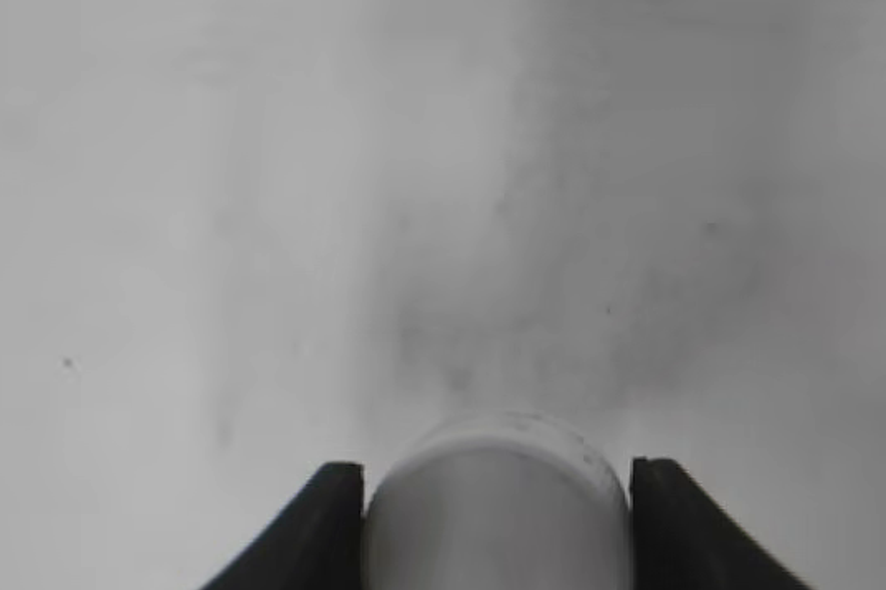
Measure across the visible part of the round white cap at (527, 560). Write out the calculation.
Actual span: about 3.5 cm
Endpoints: (364, 560), (632, 560)
Apparent span = 632 - 364 = 268 px
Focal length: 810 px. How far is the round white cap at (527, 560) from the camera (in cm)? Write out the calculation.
Depth = focal length * actual span / apparent span = 810 * 3.5 / 268 = 10.6 cm
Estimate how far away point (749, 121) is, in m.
0.132
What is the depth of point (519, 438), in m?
0.105
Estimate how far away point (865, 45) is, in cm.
12.8
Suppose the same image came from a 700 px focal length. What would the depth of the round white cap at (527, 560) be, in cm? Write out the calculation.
Depth = focal length * actual span / apparent span = 700 * 3.5 / 268 = 9.1 cm
